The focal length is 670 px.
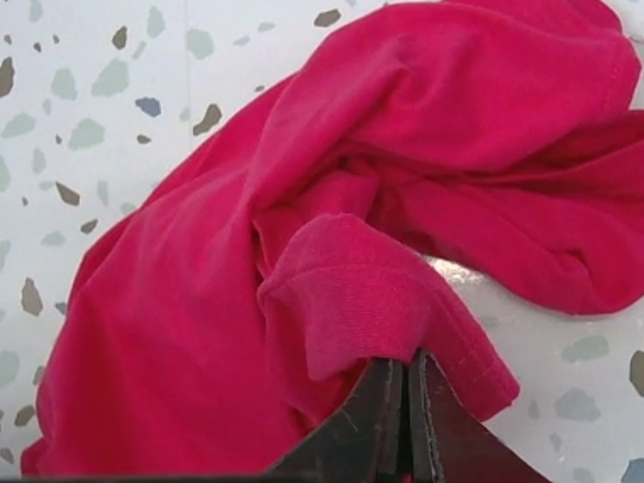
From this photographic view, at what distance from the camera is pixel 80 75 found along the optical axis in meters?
0.387

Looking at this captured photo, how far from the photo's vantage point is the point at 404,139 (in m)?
0.276

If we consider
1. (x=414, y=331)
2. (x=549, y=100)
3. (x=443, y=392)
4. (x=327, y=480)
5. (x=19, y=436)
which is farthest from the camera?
(x=19, y=436)

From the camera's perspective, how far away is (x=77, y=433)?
0.308m

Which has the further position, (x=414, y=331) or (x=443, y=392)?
(x=414, y=331)

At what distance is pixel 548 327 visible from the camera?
29.7 centimetres

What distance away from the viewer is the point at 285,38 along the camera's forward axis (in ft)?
1.164

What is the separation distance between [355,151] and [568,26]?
114 millimetres

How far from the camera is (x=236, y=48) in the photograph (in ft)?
1.187

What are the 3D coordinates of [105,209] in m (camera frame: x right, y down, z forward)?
(-0.112, -0.016, 0.371)

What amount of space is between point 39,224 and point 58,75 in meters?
0.082

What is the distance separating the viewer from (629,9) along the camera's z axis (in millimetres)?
306

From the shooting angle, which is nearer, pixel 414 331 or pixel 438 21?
pixel 414 331

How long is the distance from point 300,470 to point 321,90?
0.228 m

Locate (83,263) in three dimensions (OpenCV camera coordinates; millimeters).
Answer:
(-115, 11, 343)

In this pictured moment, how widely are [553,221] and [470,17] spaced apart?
95 millimetres

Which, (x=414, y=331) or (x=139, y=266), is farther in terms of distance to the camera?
(x=139, y=266)

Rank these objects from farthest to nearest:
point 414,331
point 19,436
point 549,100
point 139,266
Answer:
point 19,436 > point 139,266 > point 549,100 > point 414,331

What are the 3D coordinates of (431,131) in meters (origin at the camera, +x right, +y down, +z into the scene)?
(0.046, -0.045, 0.276)

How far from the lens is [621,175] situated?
0.281m

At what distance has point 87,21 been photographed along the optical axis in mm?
390

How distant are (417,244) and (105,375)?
0.153 metres

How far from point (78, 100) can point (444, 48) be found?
0.683ft
